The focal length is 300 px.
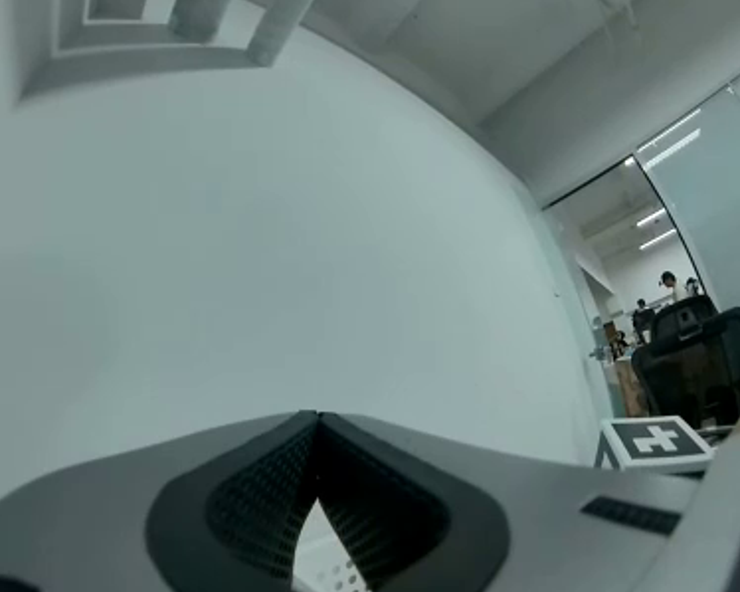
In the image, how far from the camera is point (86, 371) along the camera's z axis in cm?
25.7

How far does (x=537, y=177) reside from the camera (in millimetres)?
2749

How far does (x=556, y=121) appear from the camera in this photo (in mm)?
2490

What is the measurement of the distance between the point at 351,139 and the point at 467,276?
56.8 centimetres

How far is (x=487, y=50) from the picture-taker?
6.906 ft

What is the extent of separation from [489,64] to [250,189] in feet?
9.506

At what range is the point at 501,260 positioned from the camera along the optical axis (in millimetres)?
1258

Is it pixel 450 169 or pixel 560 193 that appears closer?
pixel 450 169

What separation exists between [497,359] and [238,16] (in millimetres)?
1447

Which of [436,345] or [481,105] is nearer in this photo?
[436,345]

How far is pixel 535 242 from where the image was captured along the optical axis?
6.071 ft

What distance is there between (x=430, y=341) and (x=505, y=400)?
0.374 metres

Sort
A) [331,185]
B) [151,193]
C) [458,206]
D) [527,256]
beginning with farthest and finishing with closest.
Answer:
[527,256] → [458,206] → [331,185] → [151,193]

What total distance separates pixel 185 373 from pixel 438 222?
33.80 inches

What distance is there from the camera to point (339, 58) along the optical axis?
105.8cm

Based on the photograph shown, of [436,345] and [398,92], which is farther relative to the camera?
[398,92]

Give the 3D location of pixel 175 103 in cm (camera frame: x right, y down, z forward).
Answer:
(-38.6, -39.4, 45.5)

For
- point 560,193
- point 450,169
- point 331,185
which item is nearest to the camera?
point 331,185

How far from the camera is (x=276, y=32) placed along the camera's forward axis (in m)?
0.611

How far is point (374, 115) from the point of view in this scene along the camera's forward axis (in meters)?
1.007

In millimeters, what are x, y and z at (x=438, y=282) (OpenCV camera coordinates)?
(190, -37, 834)

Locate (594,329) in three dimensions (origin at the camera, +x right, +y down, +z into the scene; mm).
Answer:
(1528, 243, 1853)

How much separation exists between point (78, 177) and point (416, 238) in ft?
2.579
